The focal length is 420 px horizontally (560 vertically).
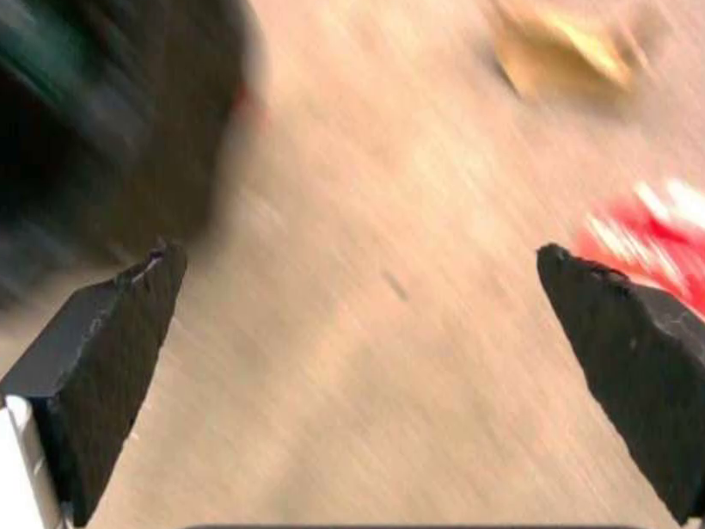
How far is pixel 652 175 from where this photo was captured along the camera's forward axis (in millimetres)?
443

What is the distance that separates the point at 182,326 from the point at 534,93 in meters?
0.43

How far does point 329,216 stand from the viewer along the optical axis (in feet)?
1.42

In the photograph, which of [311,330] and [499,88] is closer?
[311,330]

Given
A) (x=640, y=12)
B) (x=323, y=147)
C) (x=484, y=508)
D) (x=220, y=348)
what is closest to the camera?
(x=484, y=508)

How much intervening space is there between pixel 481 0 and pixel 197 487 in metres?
0.55

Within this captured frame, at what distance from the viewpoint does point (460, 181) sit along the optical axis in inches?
17.55

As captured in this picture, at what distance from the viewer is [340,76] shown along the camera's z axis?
1.678 feet

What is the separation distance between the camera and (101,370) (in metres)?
0.08

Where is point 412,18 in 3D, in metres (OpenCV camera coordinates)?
(0.078, -0.242, 0.548)

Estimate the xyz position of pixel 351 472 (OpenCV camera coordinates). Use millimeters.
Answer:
(-1, 125, 338)

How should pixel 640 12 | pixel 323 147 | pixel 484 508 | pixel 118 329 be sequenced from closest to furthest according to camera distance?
pixel 118 329, pixel 484 508, pixel 323 147, pixel 640 12

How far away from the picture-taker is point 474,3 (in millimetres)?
558

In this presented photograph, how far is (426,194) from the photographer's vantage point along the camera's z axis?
1.443 feet

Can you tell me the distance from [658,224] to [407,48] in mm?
305

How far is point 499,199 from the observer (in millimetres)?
436

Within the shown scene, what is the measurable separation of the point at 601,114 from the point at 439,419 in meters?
0.33

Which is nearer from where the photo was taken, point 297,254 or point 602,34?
point 297,254

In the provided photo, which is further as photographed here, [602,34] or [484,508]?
[602,34]

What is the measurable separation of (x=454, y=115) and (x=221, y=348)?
1.042 feet

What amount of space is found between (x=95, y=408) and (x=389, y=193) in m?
0.38

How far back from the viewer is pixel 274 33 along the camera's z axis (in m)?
0.55

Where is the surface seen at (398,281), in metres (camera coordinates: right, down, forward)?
(0.043, 0.012, 0.402)
